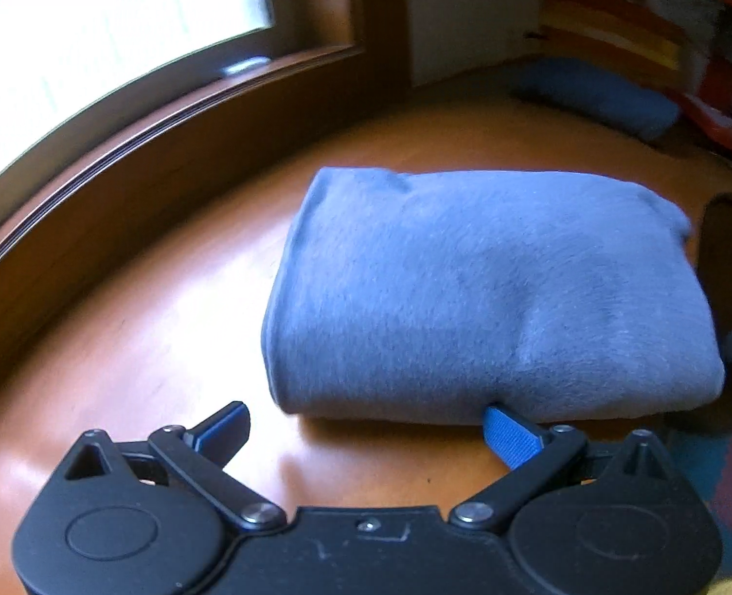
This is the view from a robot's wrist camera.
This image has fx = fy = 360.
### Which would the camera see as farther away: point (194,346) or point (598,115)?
Point (598,115).

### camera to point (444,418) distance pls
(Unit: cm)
14.3 centimetres.

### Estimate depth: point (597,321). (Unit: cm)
12.2 centimetres.

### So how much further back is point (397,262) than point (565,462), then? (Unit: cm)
6.9 centimetres.

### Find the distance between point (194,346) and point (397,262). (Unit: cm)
14.7 centimetres.

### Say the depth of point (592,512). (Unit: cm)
5.2 centimetres.

